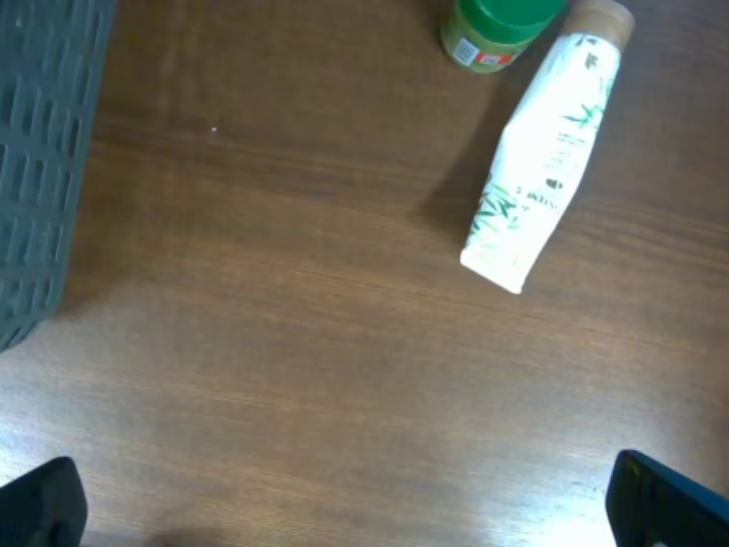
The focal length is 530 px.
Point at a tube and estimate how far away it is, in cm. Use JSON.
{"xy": [547, 141], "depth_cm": 38.9}
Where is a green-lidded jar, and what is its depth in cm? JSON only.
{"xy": [492, 27], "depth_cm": 34.4}
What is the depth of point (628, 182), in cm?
42.7
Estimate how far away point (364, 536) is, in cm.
43.3
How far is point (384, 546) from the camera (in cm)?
43.4
